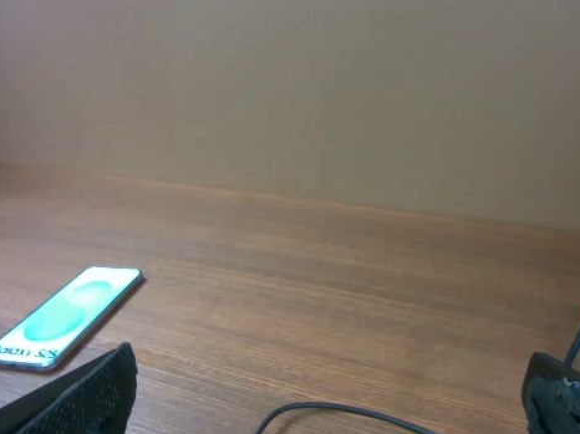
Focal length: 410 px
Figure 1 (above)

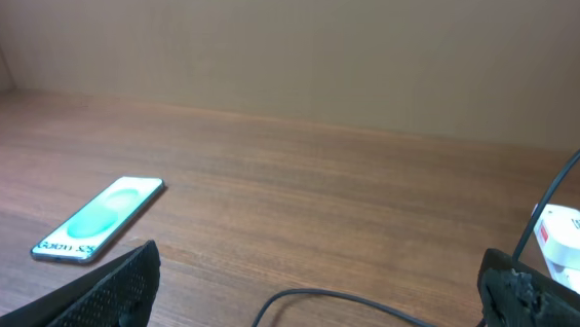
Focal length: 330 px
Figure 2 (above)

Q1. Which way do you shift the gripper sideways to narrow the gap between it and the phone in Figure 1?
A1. left

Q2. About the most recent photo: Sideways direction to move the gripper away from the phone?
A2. right

